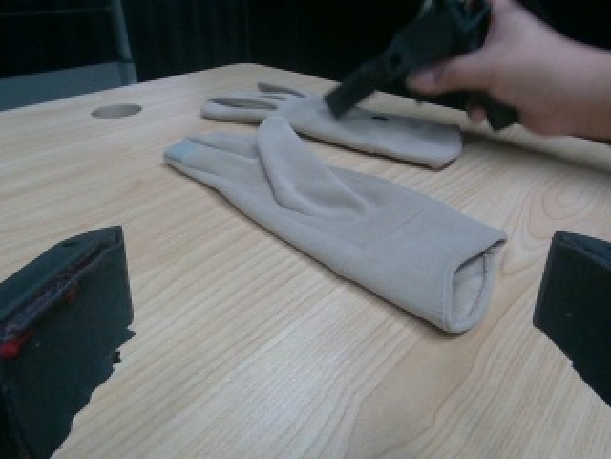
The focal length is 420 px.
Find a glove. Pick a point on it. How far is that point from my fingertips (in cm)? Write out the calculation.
Where the fingertips would meet: pixel (329, 257), depth: about 11.4 cm
Glove: pixel (407, 138), depth: about 33.7 cm
Ahead = object depth - fingertip depth = 33.7 - 11.4 = 22.3 cm
Right of the fingertips: about 8.3 cm
Down from the fingertips: about -8.2 cm
Straight-line distance = sqrt(ahead^2 + right^2 + down^2) = sqrt(22.3^2 + 8.3^2 + (-8.2)^2) = 25.2 cm
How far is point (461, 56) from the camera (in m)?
0.301
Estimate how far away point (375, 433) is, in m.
0.138
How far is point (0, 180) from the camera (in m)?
0.292
